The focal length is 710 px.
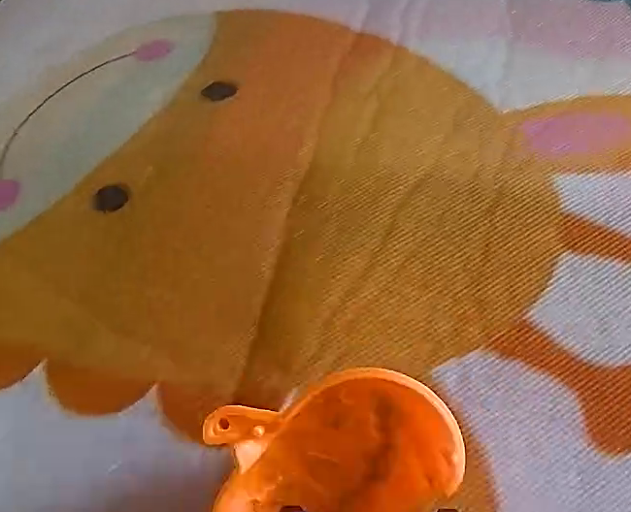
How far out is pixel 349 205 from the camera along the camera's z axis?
23.0 cm

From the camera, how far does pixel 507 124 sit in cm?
24.1

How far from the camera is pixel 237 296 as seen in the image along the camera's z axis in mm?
219

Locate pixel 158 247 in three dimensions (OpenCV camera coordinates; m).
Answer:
(-0.052, -0.003, 0.236)

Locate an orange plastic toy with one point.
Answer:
(354, 464)

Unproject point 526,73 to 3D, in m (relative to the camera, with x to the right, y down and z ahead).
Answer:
(0.079, -0.071, 0.261)

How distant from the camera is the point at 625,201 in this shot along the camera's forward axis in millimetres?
211

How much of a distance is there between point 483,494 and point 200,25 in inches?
9.59

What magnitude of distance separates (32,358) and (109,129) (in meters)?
0.10

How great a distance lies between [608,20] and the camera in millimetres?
265

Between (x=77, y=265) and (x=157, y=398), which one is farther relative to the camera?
(x=77, y=265)

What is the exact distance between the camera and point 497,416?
0.18 meters

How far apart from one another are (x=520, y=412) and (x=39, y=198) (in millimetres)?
190

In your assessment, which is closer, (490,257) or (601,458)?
(601,458)

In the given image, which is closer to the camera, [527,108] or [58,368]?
[58,368]

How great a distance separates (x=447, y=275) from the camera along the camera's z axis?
0.21 meters

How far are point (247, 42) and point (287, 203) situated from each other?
10.0cm

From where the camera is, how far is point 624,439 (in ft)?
0.56
